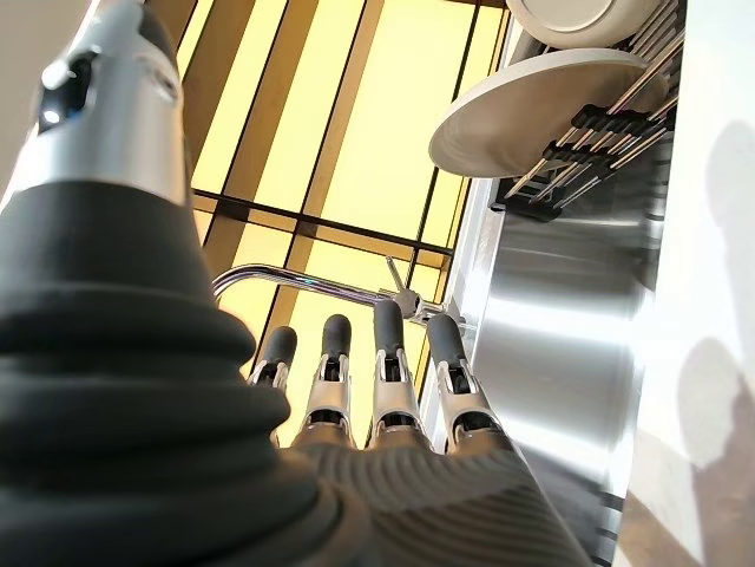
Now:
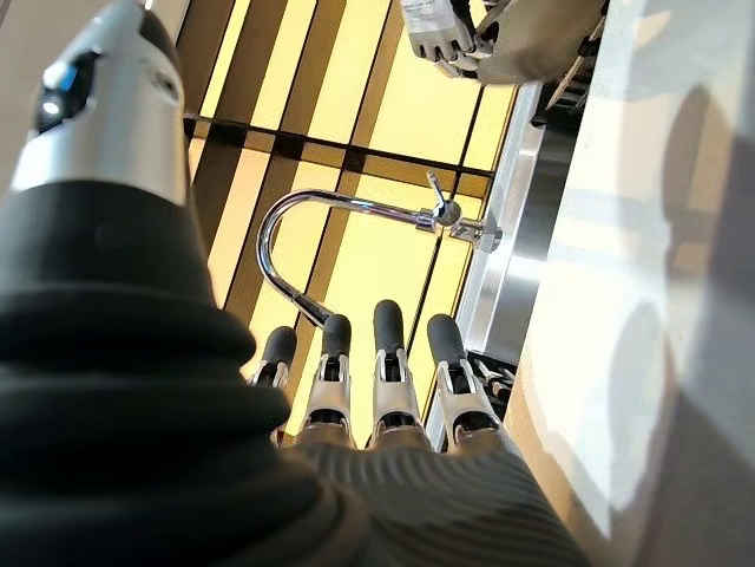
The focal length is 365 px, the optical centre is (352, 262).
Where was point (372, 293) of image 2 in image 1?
hidden
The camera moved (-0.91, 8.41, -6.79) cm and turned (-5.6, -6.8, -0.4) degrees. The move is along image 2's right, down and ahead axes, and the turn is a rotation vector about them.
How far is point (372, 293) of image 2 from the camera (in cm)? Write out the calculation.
In image 1: hidden, so can't triangulate
Depth by eye ≈ 79.0 cm
